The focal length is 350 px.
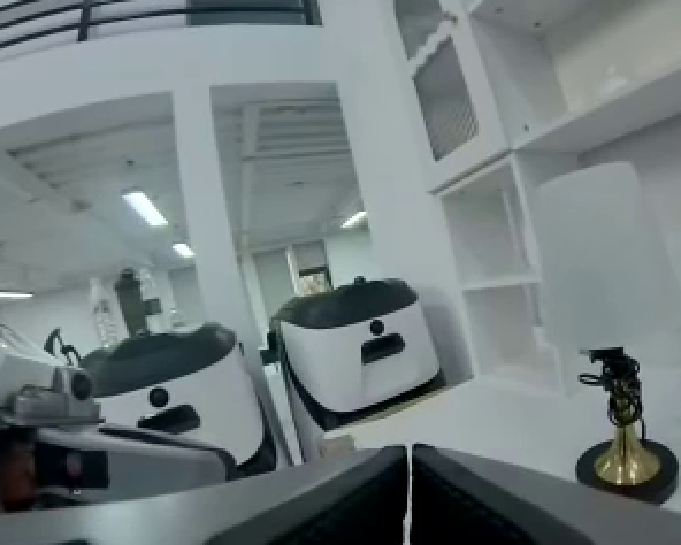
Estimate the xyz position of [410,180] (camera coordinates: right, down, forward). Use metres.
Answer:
(0.296, -0.401, 1.452)

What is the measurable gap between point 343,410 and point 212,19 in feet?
8.442

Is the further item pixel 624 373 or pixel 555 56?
pixel 555 56

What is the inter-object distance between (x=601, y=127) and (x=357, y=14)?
1621 millimetres

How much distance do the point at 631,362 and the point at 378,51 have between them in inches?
65.86

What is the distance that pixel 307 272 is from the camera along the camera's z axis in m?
3.989

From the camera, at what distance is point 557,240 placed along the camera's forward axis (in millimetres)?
300

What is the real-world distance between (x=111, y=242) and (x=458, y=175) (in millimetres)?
4139

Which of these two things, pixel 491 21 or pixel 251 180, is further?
pixel 251 180

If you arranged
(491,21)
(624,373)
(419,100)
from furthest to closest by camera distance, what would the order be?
(419,100)
(491,21)
(624,373)

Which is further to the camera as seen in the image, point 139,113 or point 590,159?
point 139,113

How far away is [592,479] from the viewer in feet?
1.035

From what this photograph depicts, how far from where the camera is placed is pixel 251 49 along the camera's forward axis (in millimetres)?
1933

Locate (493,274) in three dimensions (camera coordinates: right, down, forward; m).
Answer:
(0.402, 0.007, 0.857)

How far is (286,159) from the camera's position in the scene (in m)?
3.363

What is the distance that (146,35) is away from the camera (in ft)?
5.881

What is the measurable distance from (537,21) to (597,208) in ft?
2.125

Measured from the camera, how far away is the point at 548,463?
1.336 ft

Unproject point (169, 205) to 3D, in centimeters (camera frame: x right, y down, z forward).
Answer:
(-191.7, -72.2, 377.1)

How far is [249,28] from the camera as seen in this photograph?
1939mm

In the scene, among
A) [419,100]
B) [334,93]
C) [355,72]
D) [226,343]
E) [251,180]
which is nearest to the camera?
[419,100]

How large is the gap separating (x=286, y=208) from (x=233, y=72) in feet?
6.794

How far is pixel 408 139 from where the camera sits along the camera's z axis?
1.405 m
